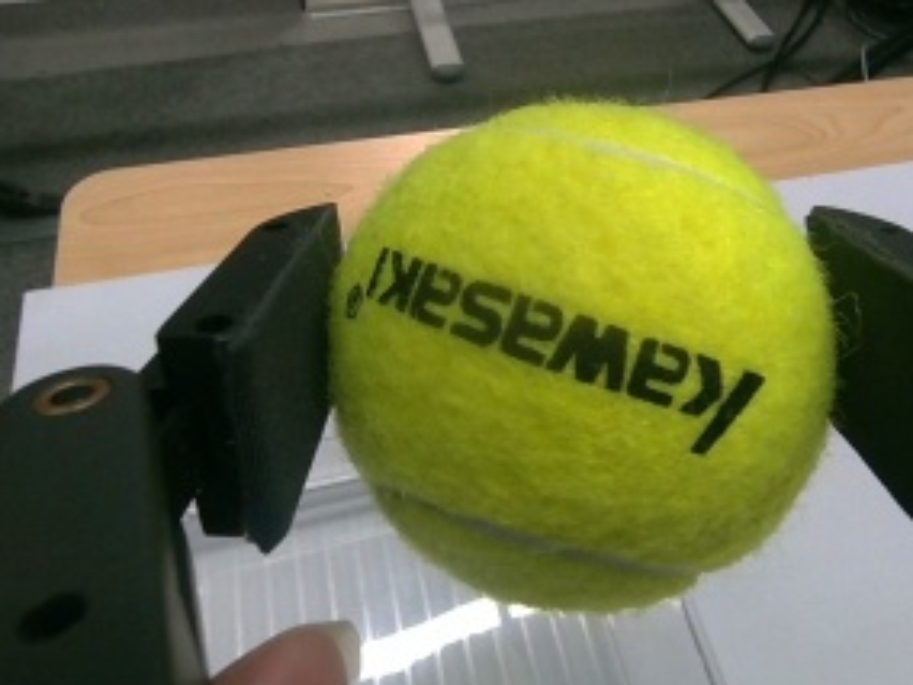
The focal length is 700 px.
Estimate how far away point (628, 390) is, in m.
0.080
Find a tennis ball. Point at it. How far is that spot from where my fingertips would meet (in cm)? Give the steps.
Where the fingertips would meet: pixel (557, 285), depth ~ 10.8 cm
Tennis ball: pixel (580, 336), depth ~ 8.0 cm
Forward = object depth - fingertip depth = 8.0 - 10.8 = -2.8 cm
Right of the fingertips ~ 0.1 cm
Down from the fingertips ~ 0.7 cm
Total distance = sqrt(forward**2 + right**2 + down**2) = sqrt((-2.8)**2 + 0.1**2 + 0.7**2) = 2.9 cm
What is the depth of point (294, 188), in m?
0.390
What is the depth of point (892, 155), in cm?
46.0
